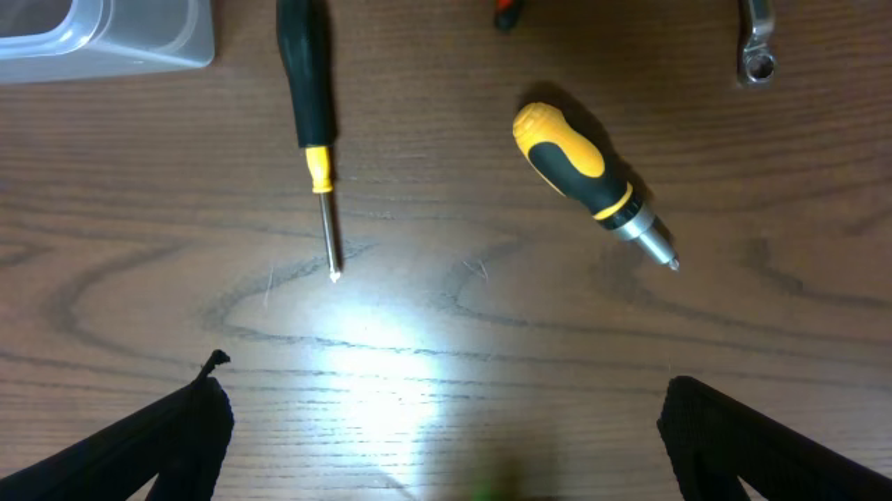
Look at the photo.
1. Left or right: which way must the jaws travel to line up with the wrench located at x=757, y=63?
Right
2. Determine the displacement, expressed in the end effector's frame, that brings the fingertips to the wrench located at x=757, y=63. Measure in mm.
Right 156 millimeters, then up 63 millimeters, then forward 171 millimeters
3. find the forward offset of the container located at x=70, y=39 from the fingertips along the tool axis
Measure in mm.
About 90 millimeters
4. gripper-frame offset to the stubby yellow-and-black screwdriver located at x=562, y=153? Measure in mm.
Right 55 millimeters, then up 24 millimeters, then forward 140 millimeters
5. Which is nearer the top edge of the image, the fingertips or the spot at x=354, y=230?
The spot at x=354, y=230
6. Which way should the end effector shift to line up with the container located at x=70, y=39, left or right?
Left
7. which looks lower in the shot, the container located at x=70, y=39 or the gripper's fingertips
The gripper's fingertips
